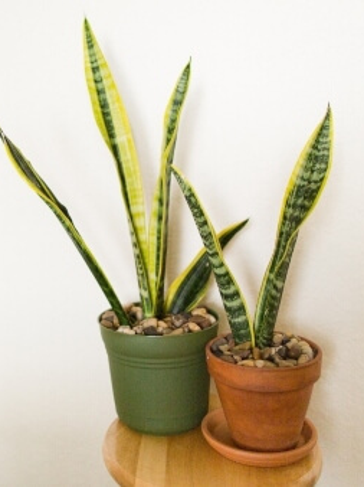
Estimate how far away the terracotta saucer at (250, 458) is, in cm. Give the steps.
Edge pixels: (200, 429), (317, 443)
True size ≈ 17.7 cm
Apparent size = sqrt((317 - 200)^2 + (443 - 429)^2) = 118 px
Focal length ≈ 590 px
Distance = focal length * true size / apparent size = 590 * 17.7 / 118 = 88.5 cm
